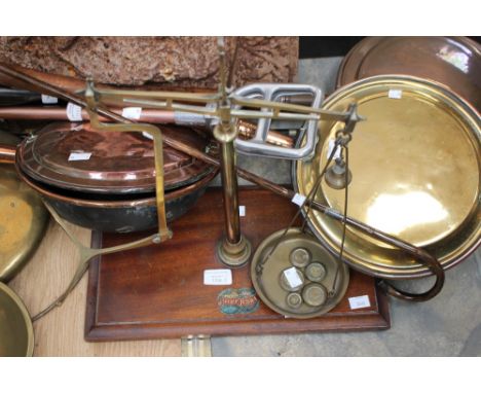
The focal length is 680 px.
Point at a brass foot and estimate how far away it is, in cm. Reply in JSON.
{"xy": [233, 252], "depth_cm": 96.4}
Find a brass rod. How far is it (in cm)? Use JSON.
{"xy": [230, 192], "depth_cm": 84.4}
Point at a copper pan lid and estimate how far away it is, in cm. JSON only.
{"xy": [107, 159], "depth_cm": 86.4}
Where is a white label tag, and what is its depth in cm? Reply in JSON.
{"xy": [218, 277], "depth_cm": 96.5}
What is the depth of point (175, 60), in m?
0.97
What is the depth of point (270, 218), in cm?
100.9
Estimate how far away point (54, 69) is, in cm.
99.6
